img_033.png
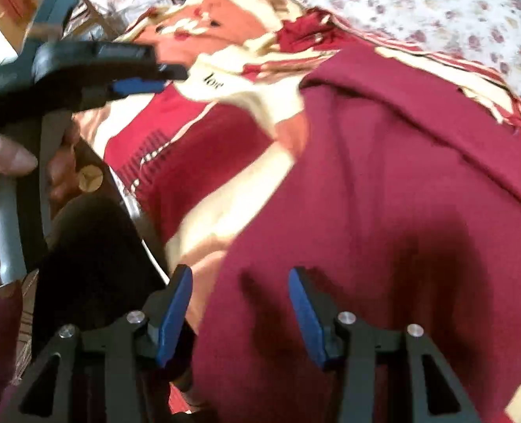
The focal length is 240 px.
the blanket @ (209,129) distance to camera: 0.254 m
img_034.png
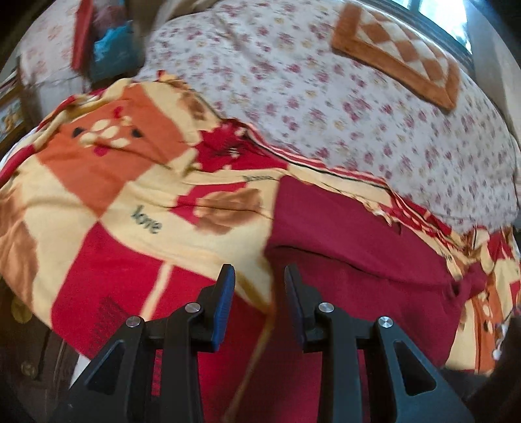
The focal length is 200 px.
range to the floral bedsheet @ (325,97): 0.401 m
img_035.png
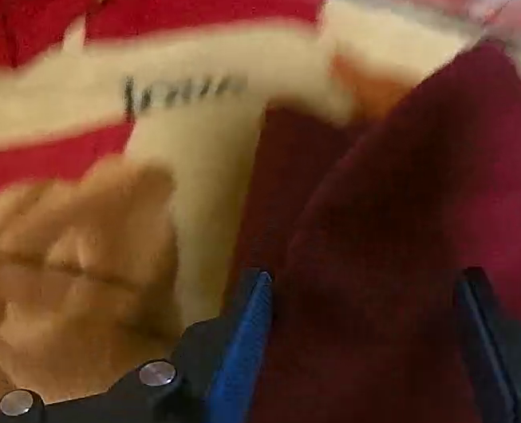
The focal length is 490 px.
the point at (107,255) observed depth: 0.164 m
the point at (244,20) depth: 0.229 m
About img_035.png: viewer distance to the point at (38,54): 0.220 m
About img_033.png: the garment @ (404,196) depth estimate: 0.143 m
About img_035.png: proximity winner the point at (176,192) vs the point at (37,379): the point at (37,379)
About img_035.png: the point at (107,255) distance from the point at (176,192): 0.034 m
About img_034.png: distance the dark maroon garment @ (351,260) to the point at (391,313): 0.094 m
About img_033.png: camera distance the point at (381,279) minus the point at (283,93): -0.132 m
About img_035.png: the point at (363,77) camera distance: 0.226 m
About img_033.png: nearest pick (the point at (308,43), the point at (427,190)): the point at (427,190)
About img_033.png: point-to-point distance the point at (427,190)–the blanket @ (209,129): 0.223 m
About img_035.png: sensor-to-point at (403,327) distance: 0.126 m
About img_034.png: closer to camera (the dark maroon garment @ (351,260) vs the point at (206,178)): the dark maroon garment @ (351,260)
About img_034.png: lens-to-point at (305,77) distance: 0.397 m
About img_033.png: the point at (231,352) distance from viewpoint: 0.135 m
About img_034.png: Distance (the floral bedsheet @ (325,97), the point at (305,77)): 0.075 m
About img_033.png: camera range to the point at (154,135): 0.304 m
